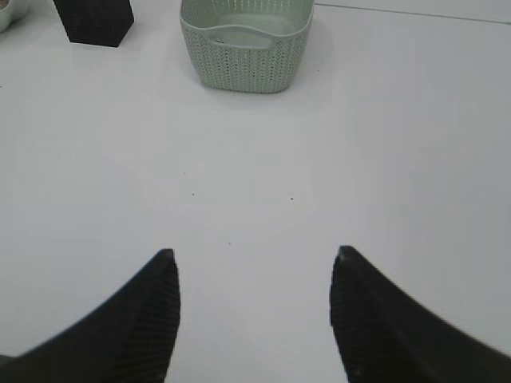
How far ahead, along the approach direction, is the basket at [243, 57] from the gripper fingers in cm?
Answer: 35.9
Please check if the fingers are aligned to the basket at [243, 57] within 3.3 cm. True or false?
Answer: True.
